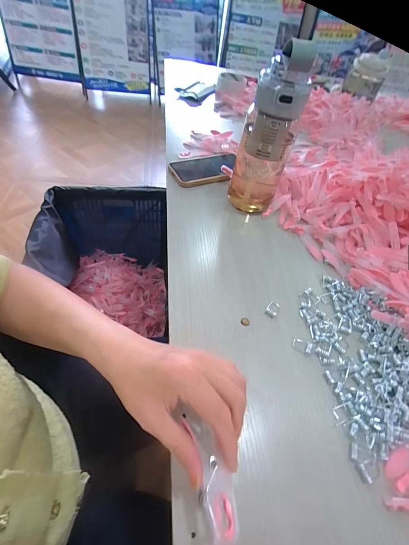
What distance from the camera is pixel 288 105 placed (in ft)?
1.05

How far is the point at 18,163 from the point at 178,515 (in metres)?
2.08

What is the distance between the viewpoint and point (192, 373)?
0.20m

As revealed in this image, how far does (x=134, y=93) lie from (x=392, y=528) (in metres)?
2.79

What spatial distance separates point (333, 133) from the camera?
0.66 meters

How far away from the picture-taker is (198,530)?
20.7 cm

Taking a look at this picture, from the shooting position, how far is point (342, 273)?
392 millimetres

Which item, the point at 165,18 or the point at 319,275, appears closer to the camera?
the point at 319,275

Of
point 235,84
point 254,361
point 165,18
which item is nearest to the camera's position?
point 254,361

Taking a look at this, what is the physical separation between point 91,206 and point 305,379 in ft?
3.30

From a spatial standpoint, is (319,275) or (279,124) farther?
(319,275)

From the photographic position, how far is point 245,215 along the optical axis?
459 millimetres

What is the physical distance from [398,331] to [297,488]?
0.22 m

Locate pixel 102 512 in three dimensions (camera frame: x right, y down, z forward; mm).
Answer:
(-143, 338, 367)

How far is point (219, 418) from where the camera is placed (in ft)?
0.64

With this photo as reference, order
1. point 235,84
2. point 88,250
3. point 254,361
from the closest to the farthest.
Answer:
point 254,361 < point 235,84 < point 88,250

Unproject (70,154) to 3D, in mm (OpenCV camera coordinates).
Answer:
(-903, -796, 1763)

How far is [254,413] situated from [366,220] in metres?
0.36

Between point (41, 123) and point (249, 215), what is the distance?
86.17 inches

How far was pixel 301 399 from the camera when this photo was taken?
0.913 feet

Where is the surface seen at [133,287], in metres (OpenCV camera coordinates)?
(-0.286, 0.060, 1.044)

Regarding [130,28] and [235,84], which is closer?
[235,84]

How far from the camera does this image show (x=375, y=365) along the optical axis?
0.31 m
